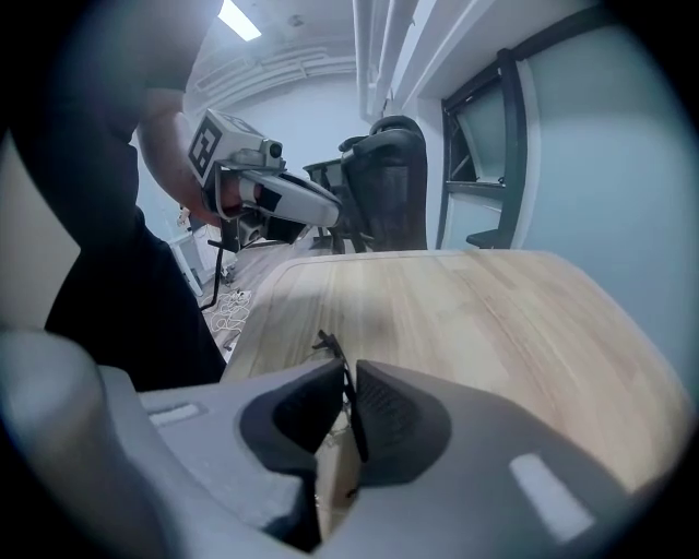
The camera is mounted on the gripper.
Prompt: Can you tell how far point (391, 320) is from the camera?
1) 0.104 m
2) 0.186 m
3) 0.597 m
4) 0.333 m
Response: 2)

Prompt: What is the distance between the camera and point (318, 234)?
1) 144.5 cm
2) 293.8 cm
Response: 2)

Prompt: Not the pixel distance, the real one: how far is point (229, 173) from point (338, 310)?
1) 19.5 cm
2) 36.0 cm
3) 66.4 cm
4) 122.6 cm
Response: 1)

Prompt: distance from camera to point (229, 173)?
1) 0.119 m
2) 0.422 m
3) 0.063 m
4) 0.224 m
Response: 1)

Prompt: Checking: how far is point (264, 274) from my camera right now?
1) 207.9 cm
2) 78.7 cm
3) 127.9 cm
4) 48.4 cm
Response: 1)

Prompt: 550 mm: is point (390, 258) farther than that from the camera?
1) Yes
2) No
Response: 2)

